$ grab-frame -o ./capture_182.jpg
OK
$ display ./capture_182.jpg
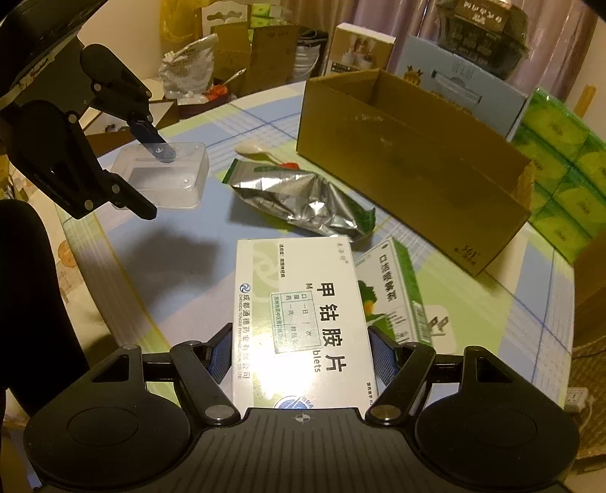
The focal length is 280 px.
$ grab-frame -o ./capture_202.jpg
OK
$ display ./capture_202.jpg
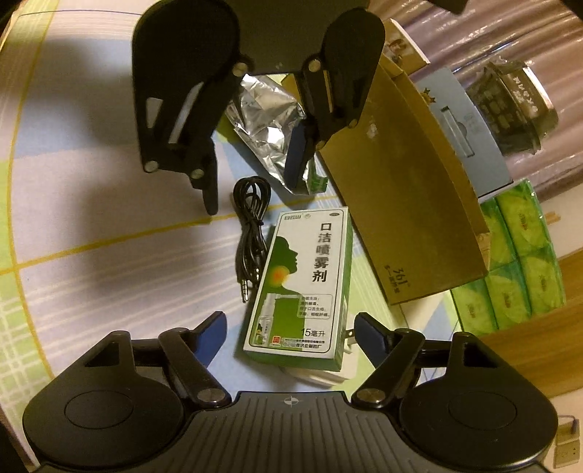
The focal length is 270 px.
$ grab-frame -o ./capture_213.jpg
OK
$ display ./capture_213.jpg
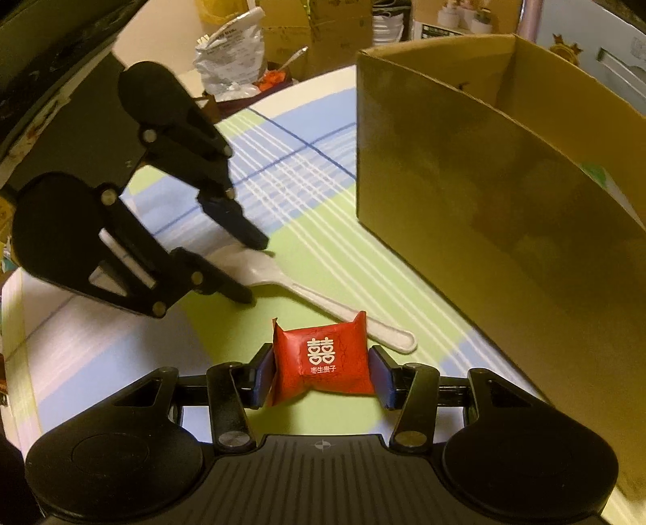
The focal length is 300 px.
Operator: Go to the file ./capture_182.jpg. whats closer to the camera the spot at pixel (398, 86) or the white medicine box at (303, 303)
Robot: The white medicine box at (303, 303)
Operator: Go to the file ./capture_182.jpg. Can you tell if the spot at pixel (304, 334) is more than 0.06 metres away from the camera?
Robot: Yes
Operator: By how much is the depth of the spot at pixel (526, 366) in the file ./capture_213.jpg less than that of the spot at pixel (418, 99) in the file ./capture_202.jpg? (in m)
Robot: 0.244 metres
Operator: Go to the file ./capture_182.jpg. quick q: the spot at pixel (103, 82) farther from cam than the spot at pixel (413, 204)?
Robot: No
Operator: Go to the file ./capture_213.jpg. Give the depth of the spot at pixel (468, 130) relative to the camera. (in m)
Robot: Approximately 0.095 metres
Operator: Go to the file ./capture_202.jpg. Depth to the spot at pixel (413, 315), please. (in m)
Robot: Approximately 0.352 metres
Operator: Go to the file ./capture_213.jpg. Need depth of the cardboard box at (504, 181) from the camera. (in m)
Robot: Approximately 0.096 metres
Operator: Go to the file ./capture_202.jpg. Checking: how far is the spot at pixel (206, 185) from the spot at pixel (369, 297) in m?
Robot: Approximately 0.218 metres
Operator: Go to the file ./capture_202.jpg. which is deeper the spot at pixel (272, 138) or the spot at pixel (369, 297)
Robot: The spot at pixel (369, 297)
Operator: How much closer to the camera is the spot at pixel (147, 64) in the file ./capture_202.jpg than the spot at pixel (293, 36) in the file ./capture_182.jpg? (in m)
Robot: 1.053 metres
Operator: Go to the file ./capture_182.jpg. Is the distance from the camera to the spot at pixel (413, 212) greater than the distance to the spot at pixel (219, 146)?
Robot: No
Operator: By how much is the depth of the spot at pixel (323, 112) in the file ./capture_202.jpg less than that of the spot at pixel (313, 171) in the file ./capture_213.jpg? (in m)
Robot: 0.101 metres
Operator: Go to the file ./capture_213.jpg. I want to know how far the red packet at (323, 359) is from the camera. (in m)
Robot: Approximately 0.134 metres
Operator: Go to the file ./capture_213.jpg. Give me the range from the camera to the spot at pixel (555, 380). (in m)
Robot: Approximately 0.125 metres
